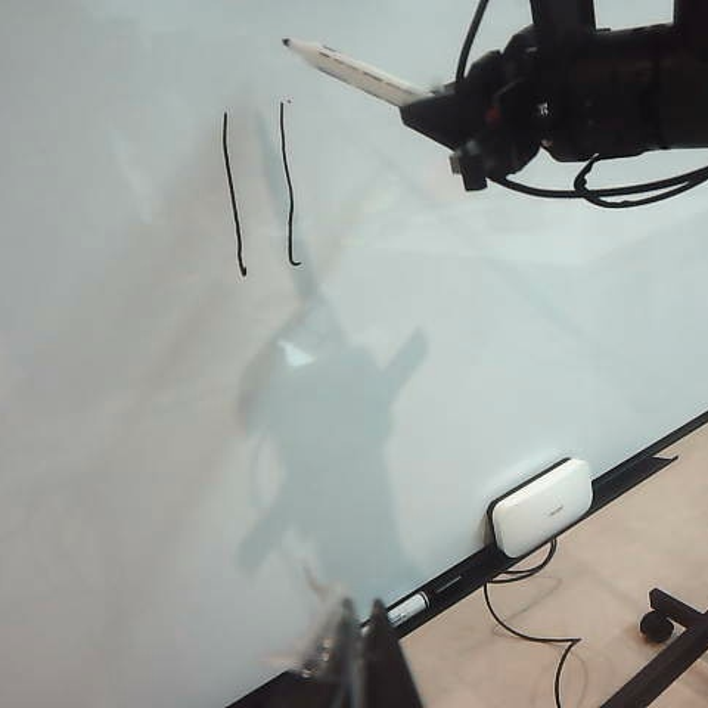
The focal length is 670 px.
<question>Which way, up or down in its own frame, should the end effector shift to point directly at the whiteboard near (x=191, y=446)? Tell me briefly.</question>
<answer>Go down.</answer>
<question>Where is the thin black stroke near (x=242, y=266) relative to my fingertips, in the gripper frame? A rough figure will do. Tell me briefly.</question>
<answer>Go 13 centimeters left, 10 centimeters down and 39 centimeters forward.</answer>
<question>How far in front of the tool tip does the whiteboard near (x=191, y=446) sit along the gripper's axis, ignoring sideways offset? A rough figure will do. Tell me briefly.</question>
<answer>About 33 centimeters, forward only.</answer>
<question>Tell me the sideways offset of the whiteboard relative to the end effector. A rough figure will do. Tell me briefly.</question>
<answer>16 centimeters left or so.</answer>
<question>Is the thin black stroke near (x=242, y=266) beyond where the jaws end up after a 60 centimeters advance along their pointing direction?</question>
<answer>No</answer>
